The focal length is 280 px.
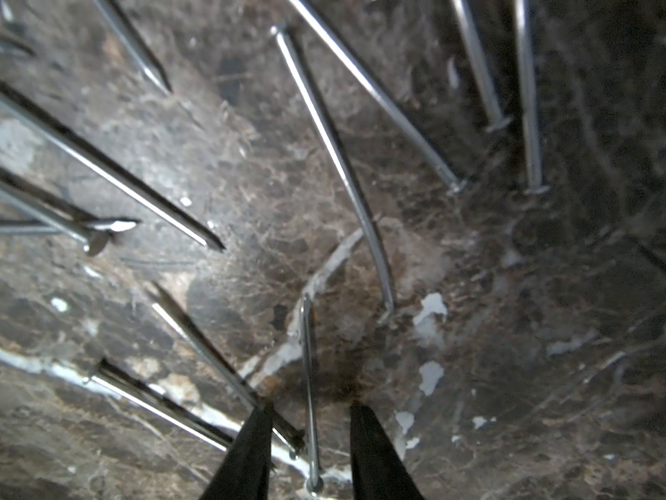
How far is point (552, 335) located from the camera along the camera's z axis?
0.096m

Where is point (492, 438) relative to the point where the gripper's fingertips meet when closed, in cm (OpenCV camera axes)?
(6.7, 1.2, 1.4)

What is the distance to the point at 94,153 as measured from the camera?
0.067 meters

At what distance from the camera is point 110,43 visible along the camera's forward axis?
61 mm

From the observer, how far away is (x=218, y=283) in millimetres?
80

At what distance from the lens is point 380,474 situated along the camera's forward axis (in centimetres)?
6.4

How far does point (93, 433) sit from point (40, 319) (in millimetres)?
45

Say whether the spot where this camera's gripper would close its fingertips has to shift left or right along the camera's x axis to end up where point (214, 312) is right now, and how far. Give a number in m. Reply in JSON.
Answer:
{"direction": "left", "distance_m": 0.029}

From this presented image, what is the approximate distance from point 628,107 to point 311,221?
82 mm

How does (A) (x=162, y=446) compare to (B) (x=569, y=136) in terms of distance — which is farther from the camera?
(A) (x=162, y=446)

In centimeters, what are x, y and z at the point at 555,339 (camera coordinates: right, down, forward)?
(7.1, 2.7, 9.6)

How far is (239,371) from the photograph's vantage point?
0.090 m

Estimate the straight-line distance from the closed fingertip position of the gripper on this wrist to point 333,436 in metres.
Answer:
0.016

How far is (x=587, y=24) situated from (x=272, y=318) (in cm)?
10.2

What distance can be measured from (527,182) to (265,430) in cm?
9.7

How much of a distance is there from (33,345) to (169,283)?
5.2 centimetres

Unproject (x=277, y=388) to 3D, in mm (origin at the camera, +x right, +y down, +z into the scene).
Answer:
(-19, 44, 94)

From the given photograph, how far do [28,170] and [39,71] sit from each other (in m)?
0.023

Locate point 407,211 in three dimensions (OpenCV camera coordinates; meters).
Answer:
(0.020, -0.010, 0.079)

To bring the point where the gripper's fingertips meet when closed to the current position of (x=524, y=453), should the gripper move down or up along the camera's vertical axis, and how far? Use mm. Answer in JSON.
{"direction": "down", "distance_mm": 19}

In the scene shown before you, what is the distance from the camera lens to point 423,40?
6.7 cm

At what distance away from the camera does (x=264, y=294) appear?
0.271 feet

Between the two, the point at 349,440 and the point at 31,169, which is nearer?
the point at 31,169

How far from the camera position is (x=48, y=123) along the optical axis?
6.3 cm

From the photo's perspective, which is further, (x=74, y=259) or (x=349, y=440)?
(x=349, y=440)
